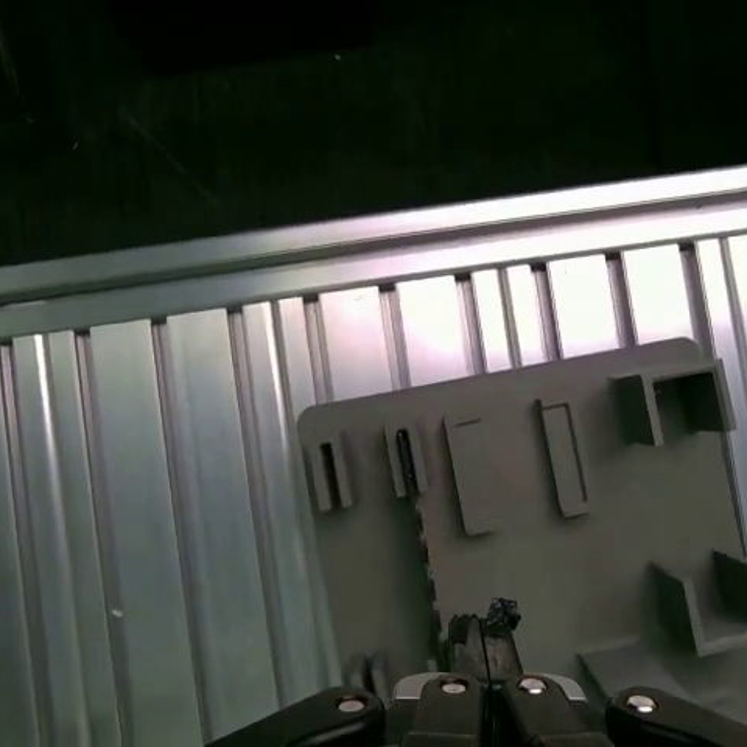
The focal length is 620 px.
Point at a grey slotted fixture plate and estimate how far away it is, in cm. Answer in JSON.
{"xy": [567, 481], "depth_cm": 29.8}
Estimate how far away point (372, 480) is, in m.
0.30
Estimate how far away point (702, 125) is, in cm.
117.8
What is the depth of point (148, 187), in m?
1.14
